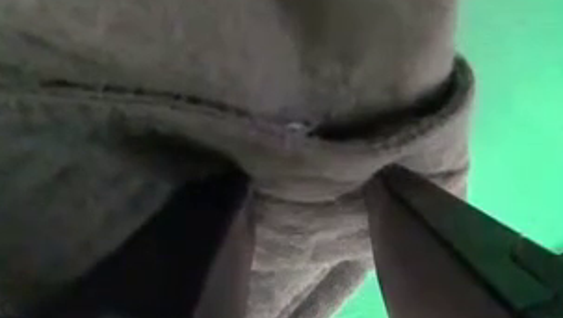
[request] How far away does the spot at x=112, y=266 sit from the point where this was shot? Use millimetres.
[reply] About 68 millimeters from the camera.
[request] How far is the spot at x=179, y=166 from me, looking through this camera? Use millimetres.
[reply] 97 millimeters, roughly.
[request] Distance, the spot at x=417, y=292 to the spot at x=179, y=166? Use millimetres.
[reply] Close to 41 millimeters.
